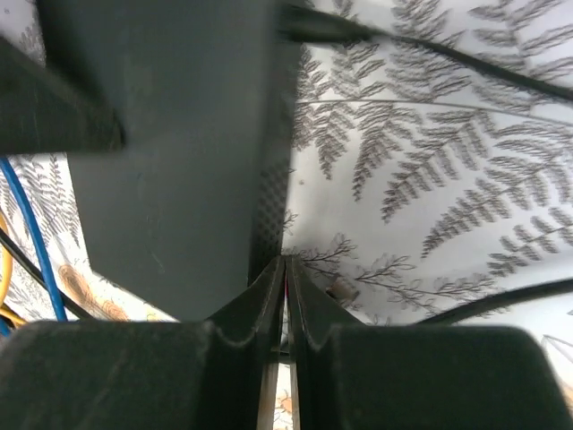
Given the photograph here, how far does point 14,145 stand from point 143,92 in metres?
0.044

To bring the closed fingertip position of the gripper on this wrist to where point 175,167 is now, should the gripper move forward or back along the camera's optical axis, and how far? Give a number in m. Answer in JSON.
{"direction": "back", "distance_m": 0.022}

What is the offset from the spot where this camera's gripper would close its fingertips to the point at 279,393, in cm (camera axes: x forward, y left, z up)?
(4.7, 0.3, -7.9)

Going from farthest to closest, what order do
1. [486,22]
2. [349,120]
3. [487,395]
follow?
[349,120], [486,22], [487,395]

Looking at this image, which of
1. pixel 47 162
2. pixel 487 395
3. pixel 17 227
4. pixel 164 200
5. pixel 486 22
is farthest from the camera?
pixel 17 227

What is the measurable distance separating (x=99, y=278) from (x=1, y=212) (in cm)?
10.8

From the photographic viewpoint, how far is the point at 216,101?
0.107 metres

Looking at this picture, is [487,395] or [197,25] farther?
[197,25]

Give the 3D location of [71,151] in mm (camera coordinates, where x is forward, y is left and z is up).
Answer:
(122, 76, 24)

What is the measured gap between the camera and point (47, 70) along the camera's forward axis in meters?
0.116

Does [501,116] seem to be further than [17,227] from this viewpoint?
No

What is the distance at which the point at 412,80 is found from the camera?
4.01 inches

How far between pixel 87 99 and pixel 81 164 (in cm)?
4.7

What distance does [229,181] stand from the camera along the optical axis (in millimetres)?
118

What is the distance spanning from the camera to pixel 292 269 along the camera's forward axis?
0.413ft

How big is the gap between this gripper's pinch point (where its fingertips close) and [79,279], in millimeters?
185

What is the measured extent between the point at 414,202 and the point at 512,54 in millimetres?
48

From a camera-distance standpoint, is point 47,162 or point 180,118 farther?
point 47,162

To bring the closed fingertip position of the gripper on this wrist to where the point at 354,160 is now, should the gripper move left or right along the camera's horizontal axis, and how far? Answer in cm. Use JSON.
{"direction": "right", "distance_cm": 2.4}

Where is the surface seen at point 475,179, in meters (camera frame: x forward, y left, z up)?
(0.105, -0.057, 0.012)

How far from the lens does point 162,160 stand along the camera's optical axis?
0.129m

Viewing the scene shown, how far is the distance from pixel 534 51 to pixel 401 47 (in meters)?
0.033

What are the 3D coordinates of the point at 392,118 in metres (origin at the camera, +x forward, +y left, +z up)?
(0.109, -0.033, 0.031)

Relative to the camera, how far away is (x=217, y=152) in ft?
0.378

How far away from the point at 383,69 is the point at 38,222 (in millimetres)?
256

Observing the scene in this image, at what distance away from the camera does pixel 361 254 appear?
0.134m

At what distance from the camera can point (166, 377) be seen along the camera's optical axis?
34 mm
